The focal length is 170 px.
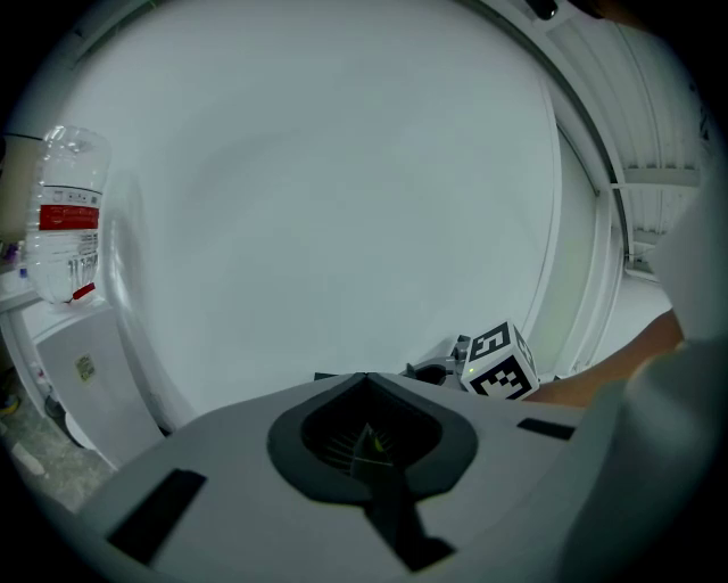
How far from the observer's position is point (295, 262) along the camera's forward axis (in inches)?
14.68

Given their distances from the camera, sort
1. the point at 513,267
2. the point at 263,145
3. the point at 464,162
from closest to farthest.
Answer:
the point at 263,145
the point at 464,162
the point at 513,267

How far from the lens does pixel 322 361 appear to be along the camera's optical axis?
17.69 inches

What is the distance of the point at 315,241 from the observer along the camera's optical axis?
370mm

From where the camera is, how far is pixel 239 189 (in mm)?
306

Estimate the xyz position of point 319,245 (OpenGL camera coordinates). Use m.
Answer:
(-0.103, 0.103, -0.373)

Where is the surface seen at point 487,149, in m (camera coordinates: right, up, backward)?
(0.379, 0.437, -0.371)

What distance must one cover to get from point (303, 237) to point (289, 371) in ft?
1.201

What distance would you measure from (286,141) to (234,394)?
2.380 feet

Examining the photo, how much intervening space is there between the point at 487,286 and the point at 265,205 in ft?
2.176

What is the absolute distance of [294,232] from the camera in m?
0.356

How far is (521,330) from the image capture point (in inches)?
23.54

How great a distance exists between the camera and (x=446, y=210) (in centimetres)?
40.2

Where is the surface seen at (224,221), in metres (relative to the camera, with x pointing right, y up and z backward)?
(-0.324, 0.162, -0.317)

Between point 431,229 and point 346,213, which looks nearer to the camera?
point 346,213

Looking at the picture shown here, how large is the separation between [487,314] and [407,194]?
0.476m

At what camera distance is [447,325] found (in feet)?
1.626

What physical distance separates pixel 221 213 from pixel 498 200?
0.769 m

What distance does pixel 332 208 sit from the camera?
358mm

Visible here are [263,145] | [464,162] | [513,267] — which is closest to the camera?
[263,145]

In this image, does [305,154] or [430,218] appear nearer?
[305,154]

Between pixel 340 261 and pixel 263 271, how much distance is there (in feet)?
0.601
